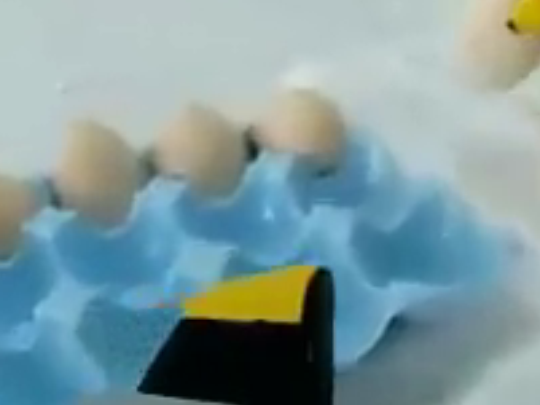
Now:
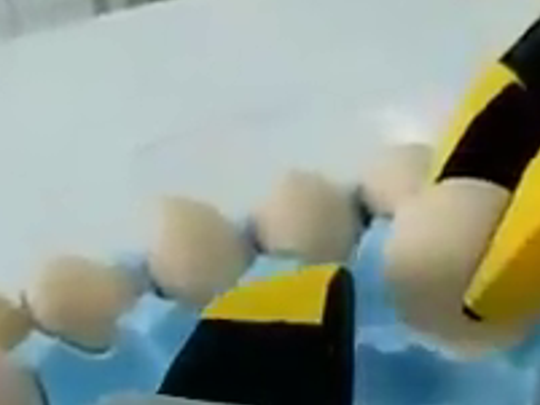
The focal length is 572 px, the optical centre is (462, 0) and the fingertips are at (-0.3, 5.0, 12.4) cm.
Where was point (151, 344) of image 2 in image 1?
[53, 252]
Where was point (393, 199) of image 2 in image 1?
[277, 136]
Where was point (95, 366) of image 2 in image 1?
out of view
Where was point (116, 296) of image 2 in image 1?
[21, 208]
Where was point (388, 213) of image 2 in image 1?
[272, 147]
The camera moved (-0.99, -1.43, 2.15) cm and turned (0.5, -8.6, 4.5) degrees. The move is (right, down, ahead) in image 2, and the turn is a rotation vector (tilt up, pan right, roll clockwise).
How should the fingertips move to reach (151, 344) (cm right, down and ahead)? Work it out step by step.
Match in image 1: (53, 252)
Lens distortion: too large to triangulate
Estimated depth ~ 14.0 cm
Right of the camera ~ -10.1 cm
Down from the camera ~ 11.2 cm
From the fingertips = (right, down, depth) - fingertips = (-10.1, 11.2, 14.0) - (-0.3, 5.0, 12.4) = (-9.8, 6.2, 1.6) cm
Is that point where the fingertips would close? no
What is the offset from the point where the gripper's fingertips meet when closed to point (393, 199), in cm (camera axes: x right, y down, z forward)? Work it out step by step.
Match in image 1: (277, 136)
Lens distortion: significant, but it mostly cancels in the depth
With the camera's turn undone = (277, 136) rotated by (-0.5, 8.6, -4.5) degrees = (379, 147)
Shift in y = 147 - 199 = -52 px
Pixels from centre = 147 - 0 = 147 px
Depth = (focal length * move down - pixels from centre * move ahead) / shift = (572 * (-1.43) - 147 * 2.15) / (-52) = (-817.96 - 316.05) / (-52) = -1134.01 / (-52) = 21.8 cm
Right of the camera ~ -2.7 cm
Down from the camera ~ 7.9 cm
From the fingertips = (right, down, depth) - fingertips = (-2.7, 7.9, 21.8) - (-0.3, 5.0, 12.4) = (-2.4, 2.9, 9.4) cm
Is that point where the fingertips would close? no
